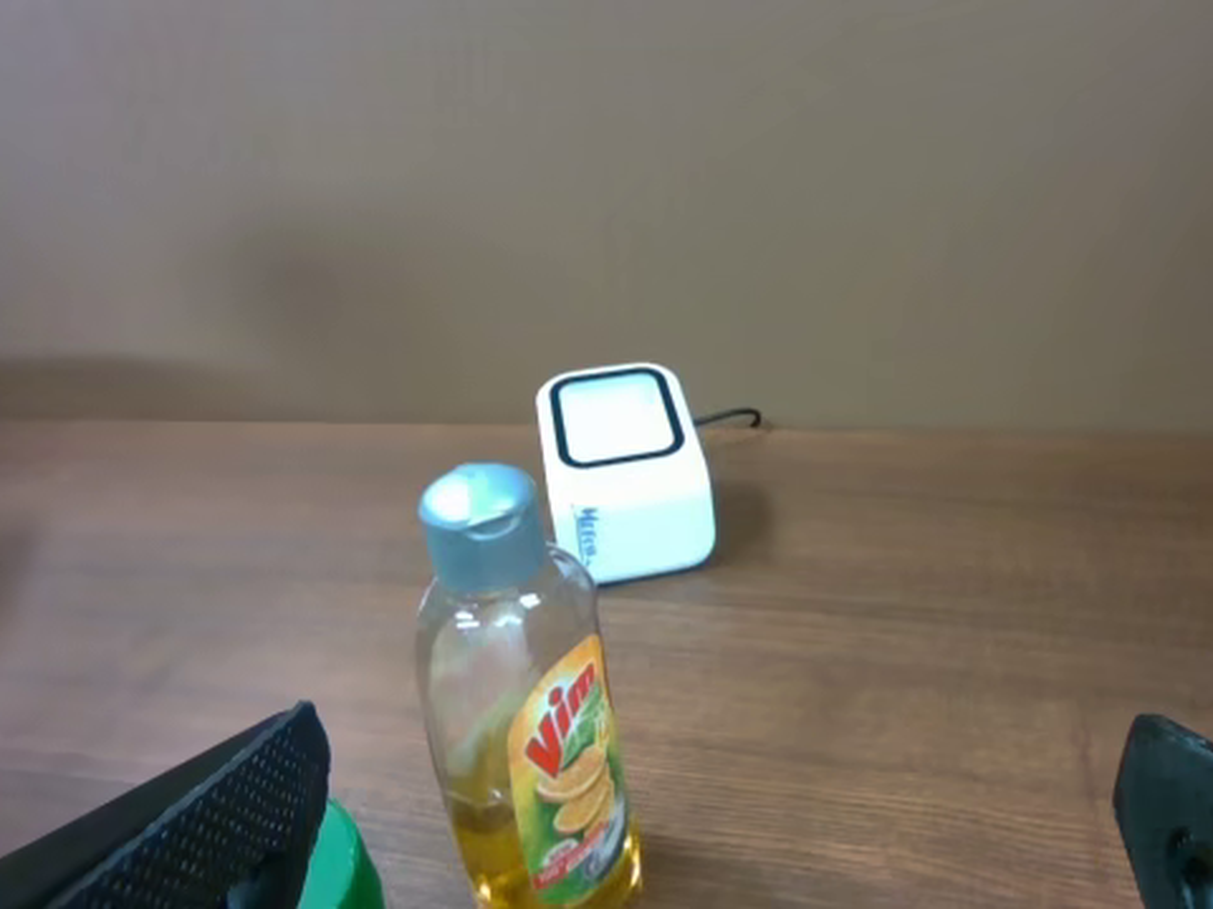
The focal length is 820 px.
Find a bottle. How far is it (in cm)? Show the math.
Position in the image: (509, 632)
Edge pixels: (422, 706), (604, 674)
Span in pixels = √((604 − 422)² + (706 − 674)²) = 185 px
Physical span ≈ 5.3 cm
Distance = focal length × physical span / span in pixels = 820 × 5.3 / 185 = 23.5 cm
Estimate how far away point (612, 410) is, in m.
0.50
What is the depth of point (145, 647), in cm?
43.9
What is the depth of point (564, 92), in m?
0.56
